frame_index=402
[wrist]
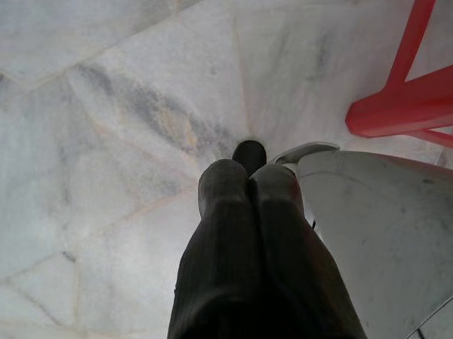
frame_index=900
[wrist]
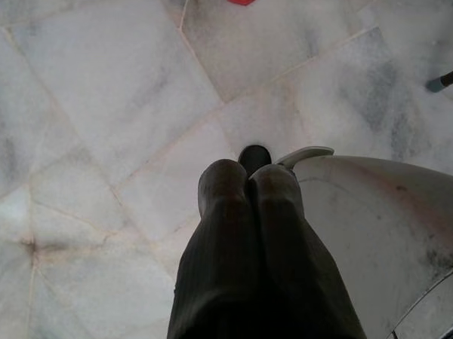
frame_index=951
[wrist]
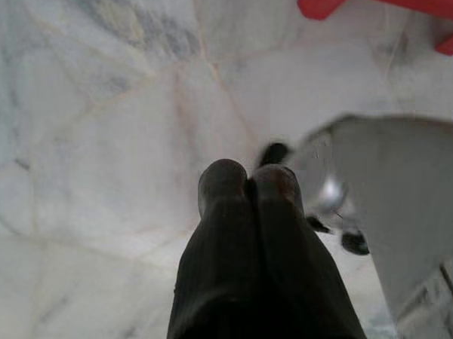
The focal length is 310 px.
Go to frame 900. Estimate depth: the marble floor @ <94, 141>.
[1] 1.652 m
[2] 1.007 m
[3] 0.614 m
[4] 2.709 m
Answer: [3] 0.614 m
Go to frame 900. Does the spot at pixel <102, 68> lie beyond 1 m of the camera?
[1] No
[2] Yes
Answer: [1] No
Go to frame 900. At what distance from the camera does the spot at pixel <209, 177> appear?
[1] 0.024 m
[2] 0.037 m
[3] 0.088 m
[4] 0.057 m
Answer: [3] 0.088 m
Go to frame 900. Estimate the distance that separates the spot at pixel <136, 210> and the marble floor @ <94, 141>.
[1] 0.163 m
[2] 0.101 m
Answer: [1] 0.163 m
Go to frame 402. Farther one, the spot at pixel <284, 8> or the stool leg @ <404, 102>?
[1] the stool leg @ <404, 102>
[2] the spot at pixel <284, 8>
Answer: [2] the spot at pixel <284, 8>
